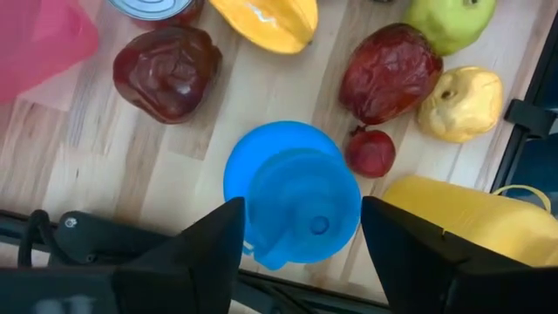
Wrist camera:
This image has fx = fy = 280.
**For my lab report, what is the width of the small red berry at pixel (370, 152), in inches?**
Around 1.8 inches.

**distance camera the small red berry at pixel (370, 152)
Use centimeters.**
Around 26.2 centimeters.

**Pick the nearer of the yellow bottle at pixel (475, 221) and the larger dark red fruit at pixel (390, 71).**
The yellow bottle.

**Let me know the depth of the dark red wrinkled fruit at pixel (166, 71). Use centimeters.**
Around 20.5 centimeters.

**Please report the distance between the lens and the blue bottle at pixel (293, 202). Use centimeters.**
Around 10.2 centimeters.

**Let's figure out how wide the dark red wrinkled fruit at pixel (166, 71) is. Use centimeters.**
Around 6.6 centimeters.

